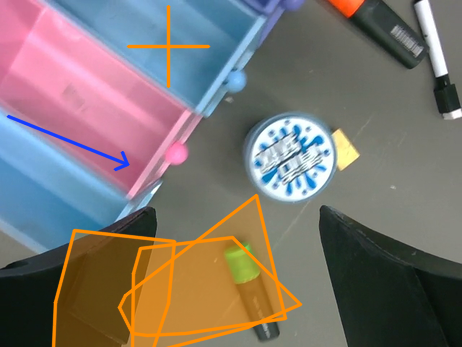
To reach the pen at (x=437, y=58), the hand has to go right.
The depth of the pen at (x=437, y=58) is 24.6 cm.
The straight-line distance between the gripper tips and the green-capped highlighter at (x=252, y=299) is 16.0 cm.
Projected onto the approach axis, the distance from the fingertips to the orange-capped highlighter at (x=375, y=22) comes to 16.9 cm.
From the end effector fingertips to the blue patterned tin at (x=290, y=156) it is 6.7 cm.
